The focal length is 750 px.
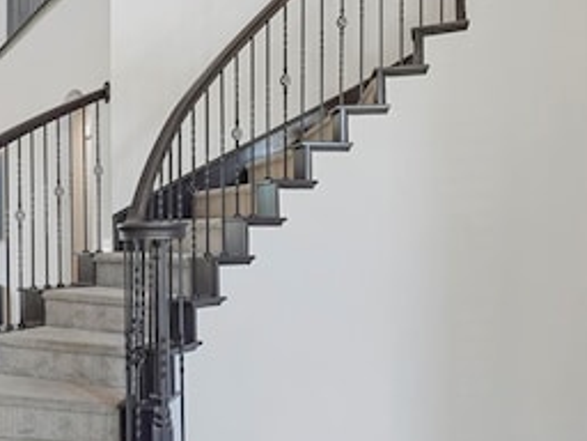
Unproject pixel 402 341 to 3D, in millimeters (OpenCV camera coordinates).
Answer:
(490, 572, 3689)

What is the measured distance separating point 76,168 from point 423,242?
292cm

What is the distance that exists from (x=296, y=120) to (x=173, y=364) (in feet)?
7.14

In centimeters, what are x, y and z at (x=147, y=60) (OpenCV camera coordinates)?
(-85, -92, 424)

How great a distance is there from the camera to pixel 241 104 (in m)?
4.63

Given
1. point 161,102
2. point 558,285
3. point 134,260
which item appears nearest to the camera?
point 134,260

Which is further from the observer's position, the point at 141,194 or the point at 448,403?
the point at 448,403

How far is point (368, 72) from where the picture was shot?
4957mm

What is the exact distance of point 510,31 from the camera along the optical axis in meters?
3.54

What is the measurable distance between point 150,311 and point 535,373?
1745 mm

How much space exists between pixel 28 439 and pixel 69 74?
2.69 m

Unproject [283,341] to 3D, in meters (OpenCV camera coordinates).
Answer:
(-0.06, 0.55, 3.48)

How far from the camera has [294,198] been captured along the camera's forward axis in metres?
3.51

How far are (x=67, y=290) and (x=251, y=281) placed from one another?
968mm

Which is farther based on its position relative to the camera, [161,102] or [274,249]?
[161,102]

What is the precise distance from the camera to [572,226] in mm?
3344

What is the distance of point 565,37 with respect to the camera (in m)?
3.37

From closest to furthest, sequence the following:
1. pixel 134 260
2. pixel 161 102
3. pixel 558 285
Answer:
pixel 134 260 → pixel 558 285 → pixel 161 102

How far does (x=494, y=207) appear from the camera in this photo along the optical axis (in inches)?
140

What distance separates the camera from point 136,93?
419 centimetres

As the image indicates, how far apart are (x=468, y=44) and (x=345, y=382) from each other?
167 cm

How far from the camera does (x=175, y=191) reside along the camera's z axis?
415cm

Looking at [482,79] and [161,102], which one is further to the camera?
[161,102]
